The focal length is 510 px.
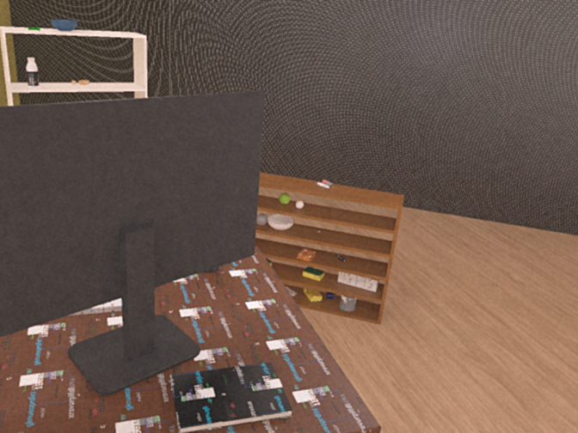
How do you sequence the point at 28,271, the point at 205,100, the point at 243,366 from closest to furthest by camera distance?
1. the point at 28,271
2. the point at 205,100
3. the point at 243,366

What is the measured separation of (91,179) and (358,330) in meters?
2.198

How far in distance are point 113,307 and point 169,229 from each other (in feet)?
0.974

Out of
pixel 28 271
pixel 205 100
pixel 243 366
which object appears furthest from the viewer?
pixel 243 366

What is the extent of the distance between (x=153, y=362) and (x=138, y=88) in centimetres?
214.5

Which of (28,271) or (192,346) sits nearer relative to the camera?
(28,271)

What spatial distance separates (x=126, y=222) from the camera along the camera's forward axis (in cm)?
89.8

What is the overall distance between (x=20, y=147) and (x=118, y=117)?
6.18 inches

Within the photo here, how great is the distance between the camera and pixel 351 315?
2.894m

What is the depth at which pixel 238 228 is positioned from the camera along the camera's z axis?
3.592 feet

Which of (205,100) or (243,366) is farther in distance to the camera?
(243,366)

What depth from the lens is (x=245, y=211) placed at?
1.092 meters

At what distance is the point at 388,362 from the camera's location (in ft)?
8.403

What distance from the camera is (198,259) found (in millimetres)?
1045

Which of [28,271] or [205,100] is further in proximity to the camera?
[205,100]

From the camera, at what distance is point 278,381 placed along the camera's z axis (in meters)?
0.962

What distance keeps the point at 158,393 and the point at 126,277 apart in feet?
0.716

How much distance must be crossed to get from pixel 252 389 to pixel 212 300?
330mm

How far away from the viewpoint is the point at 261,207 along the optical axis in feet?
9.185

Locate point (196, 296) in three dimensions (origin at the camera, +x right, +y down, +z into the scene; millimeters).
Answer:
(-223, 194, 1229)

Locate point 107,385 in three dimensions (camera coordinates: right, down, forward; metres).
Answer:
(-0.325, 0.303, 0.910)

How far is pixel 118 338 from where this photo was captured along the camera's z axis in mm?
1038

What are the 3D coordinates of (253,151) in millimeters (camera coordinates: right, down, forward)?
(-73, -133, 1050)
